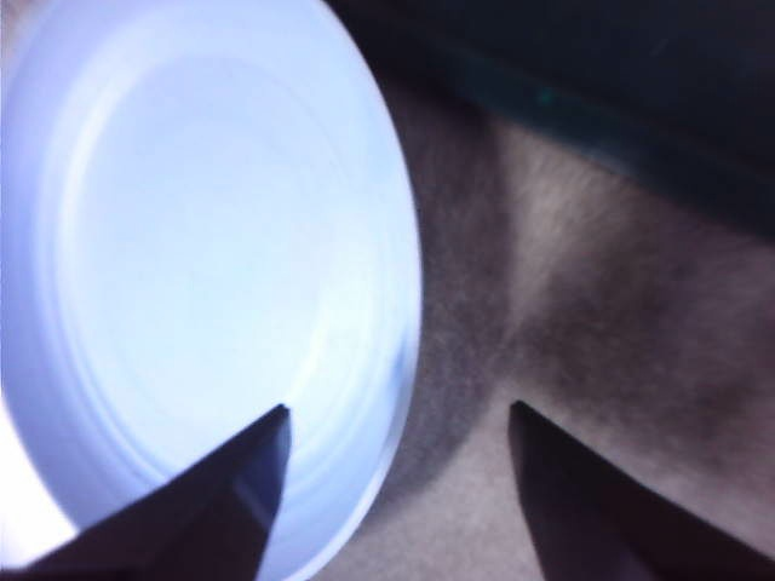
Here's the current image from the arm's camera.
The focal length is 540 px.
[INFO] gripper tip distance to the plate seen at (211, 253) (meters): 0.090
